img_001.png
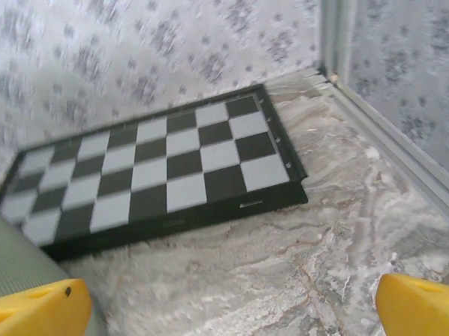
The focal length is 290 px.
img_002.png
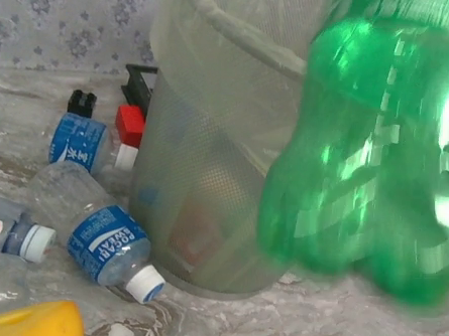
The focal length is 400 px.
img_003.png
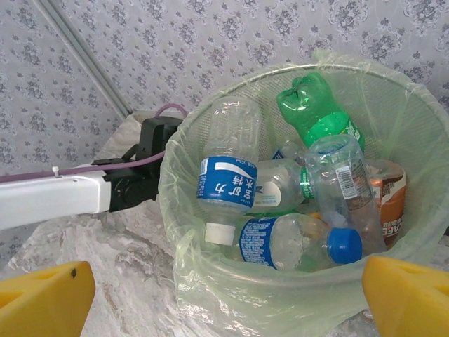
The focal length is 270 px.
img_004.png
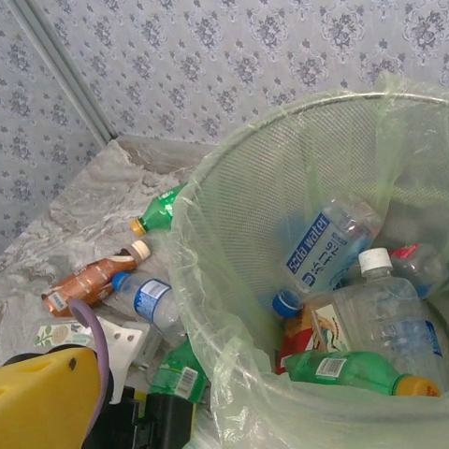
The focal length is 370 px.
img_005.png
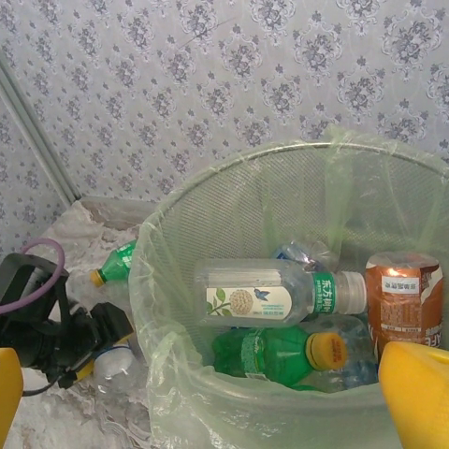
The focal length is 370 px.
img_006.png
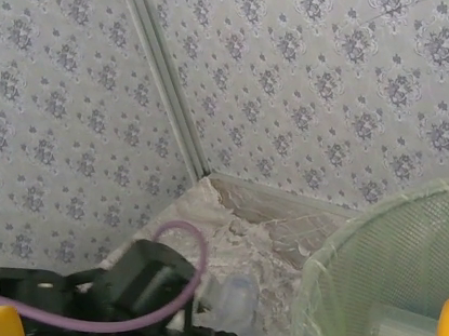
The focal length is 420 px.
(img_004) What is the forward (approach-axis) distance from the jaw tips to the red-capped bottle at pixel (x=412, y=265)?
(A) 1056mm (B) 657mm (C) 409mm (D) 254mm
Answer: D
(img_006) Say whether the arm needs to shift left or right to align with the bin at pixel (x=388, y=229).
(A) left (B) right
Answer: B
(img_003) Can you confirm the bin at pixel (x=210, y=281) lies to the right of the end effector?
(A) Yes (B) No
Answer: B
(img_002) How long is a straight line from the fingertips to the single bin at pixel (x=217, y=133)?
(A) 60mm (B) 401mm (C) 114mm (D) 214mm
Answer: D
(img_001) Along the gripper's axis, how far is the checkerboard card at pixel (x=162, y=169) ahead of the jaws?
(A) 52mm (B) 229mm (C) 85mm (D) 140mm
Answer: B
